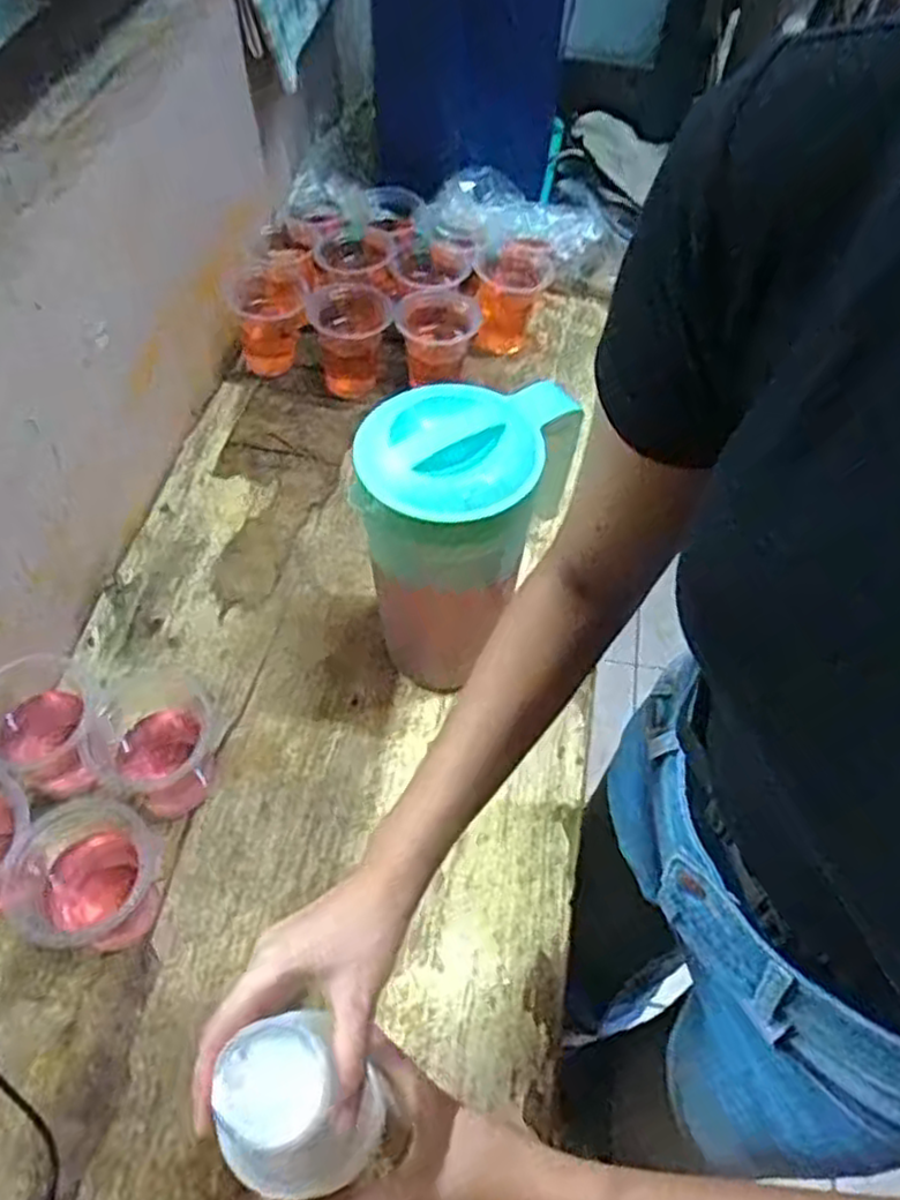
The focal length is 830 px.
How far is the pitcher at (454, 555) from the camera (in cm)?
62.1
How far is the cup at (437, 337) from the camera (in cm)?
88.8
